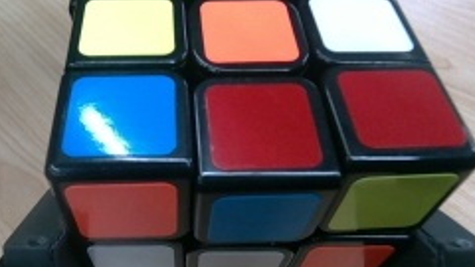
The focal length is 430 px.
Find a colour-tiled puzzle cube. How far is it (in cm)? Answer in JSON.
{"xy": [264, 149], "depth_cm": 5.7}
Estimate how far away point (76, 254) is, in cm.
7.6
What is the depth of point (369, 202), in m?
0.06
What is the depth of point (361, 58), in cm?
6.4
